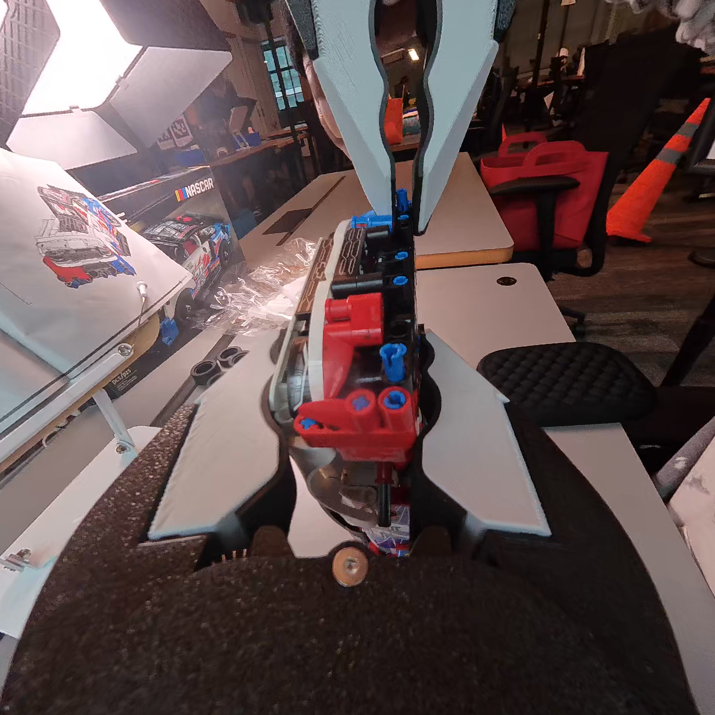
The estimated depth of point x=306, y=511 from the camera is 32.6 centimeters.
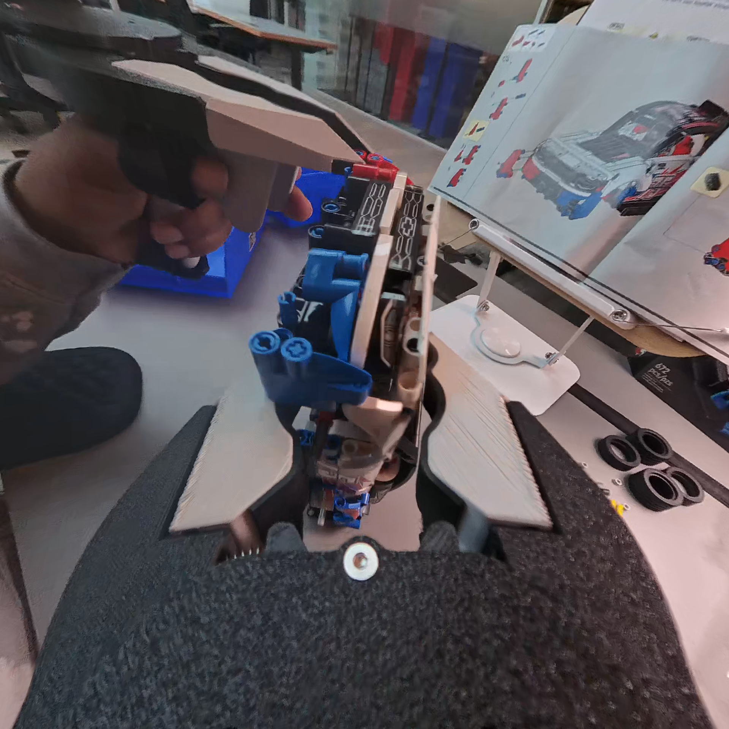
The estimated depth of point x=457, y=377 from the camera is 10.3 centimeters.
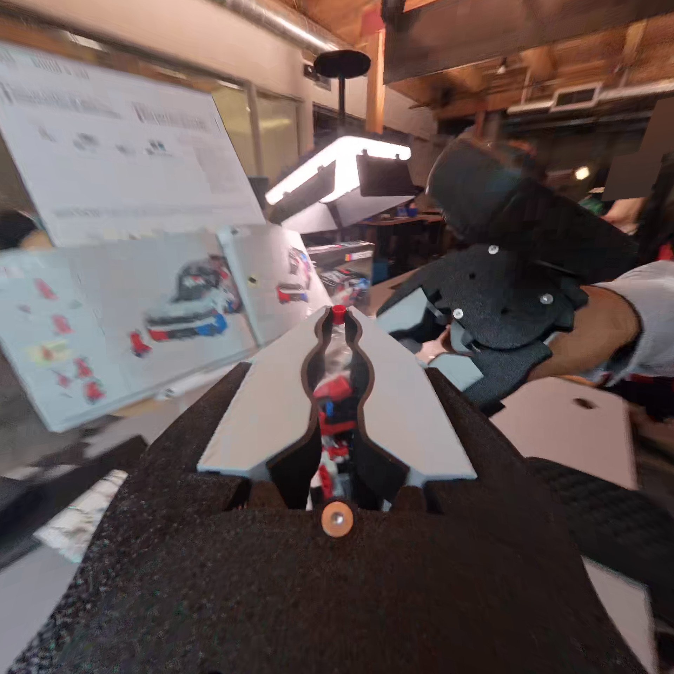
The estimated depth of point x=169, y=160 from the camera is 41.7 centimeters.
